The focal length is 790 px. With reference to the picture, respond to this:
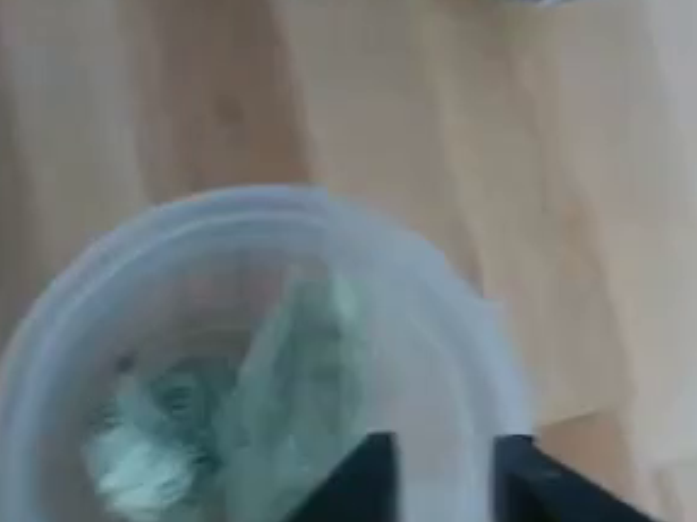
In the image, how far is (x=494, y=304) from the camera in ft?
0.758

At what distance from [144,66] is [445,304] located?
10.4 centimetres

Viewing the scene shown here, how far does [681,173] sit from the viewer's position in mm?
267

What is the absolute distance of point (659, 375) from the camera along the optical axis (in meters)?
0.245

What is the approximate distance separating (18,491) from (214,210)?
6.2 centimetres

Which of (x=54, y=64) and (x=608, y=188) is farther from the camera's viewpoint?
(x=608, y=188)

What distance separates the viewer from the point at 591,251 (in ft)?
0.810

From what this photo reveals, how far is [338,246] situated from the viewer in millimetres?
169

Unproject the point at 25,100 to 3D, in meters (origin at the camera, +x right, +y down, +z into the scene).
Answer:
(-0.079, -0.039, 0.201)

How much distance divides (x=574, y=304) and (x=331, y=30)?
109 mm

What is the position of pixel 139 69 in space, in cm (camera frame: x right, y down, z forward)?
(-5.4, -4.9, 21.2)

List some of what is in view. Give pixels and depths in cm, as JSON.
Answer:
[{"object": "round bin", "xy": [52, 377], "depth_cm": 13.9}]

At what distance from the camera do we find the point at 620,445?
0.768 feet

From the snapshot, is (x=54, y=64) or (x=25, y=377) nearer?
(x=25, y=377)

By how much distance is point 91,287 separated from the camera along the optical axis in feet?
0.479

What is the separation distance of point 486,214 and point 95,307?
0.129m

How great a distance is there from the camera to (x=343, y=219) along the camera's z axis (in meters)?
0.165

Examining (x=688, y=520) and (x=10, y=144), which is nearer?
(x=10, y=144)
